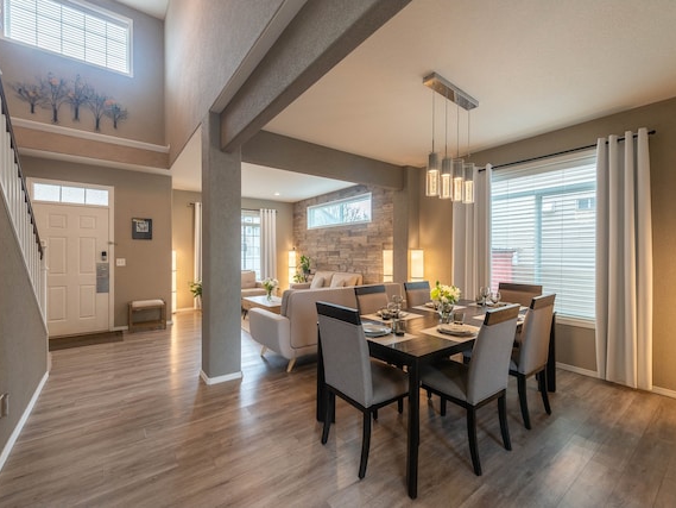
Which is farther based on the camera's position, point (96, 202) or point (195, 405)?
point (96, 202)

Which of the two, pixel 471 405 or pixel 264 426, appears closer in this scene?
pixel 471 405

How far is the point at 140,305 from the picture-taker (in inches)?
193

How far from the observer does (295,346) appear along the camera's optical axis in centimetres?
337

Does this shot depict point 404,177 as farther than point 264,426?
Yes

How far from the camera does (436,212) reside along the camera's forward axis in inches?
197

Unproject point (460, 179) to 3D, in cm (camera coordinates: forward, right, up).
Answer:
(272, 106, 65)

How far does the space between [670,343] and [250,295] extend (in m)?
6.17

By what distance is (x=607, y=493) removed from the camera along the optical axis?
1.76 meters

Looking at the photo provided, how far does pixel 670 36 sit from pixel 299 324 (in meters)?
3.68

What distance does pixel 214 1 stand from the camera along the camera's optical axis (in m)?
2.93

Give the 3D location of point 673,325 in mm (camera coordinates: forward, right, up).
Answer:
(2998, 3123, -666)

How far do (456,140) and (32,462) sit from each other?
492 centimetres

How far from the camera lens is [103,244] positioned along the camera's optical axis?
480 cm

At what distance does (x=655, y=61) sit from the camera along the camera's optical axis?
243 cm

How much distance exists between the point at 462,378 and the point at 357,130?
2.91 meters

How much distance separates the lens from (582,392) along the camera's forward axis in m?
3.04

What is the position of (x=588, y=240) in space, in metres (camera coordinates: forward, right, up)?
(3.49, 2.75, 0.14)

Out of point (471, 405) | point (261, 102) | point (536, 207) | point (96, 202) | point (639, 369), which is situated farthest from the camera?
point (96, 202)

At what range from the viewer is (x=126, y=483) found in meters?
1.71

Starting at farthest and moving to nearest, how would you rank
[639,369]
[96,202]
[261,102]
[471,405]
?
[96,202] > [639,369] > [261,102] > [471,405]

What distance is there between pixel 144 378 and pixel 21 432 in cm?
100

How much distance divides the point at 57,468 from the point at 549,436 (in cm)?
326
